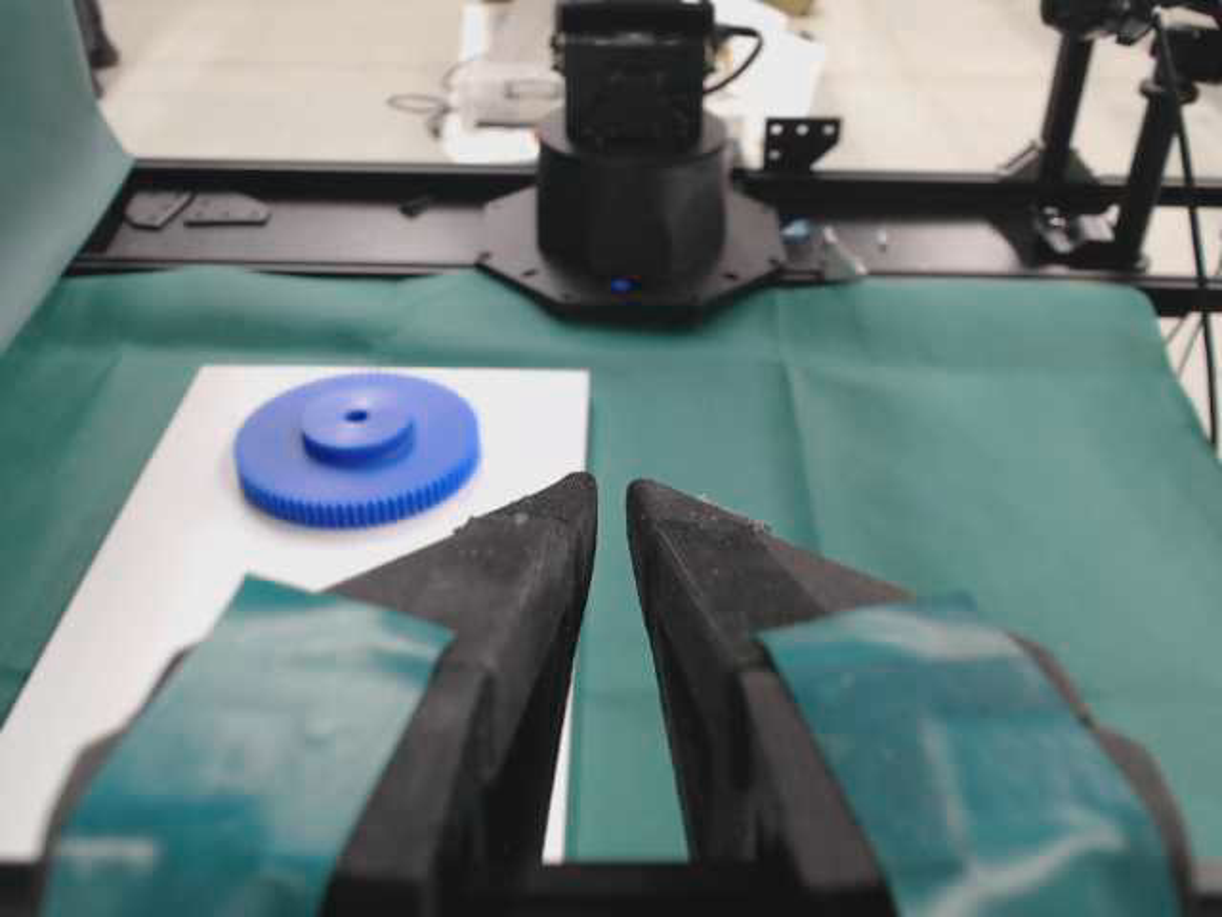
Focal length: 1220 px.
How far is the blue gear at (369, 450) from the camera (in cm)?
61.3
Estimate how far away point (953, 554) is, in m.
0.574
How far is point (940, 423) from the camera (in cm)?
67.1
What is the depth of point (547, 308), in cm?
77.3
